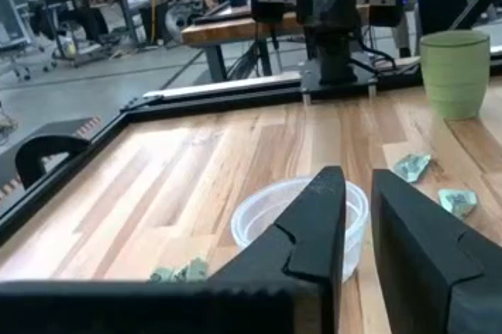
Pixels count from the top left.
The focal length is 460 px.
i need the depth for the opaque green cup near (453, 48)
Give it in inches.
22.3 in

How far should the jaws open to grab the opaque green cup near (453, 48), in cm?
8.2 cm

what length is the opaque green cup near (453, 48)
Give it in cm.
11.5 cm

